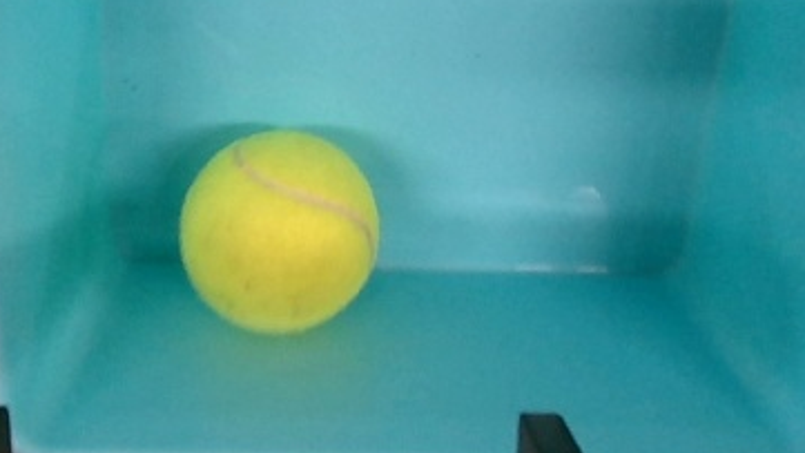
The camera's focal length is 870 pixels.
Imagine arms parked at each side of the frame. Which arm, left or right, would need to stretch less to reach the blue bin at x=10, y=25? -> left
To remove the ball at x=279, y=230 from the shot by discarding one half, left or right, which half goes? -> left
